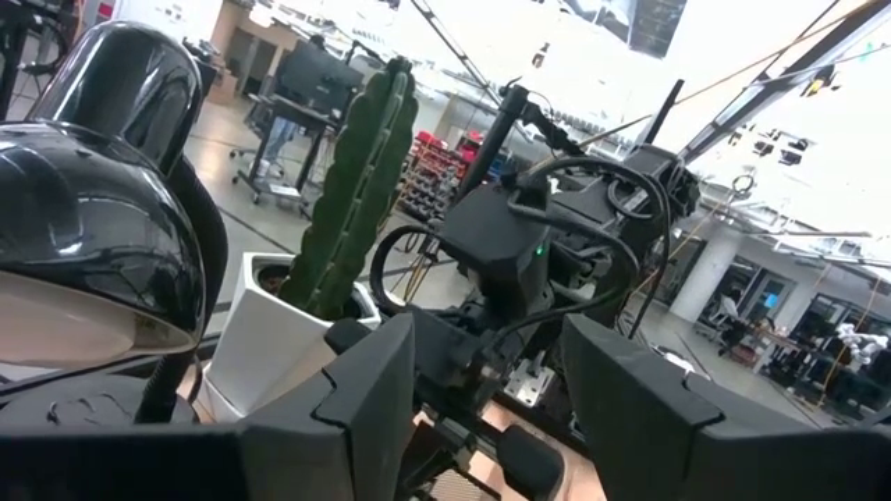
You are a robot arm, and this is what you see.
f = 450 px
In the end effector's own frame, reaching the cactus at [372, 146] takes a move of 7.6 centimetres to the left, 1.2 centimetres up and 29.3 centimetres forward.
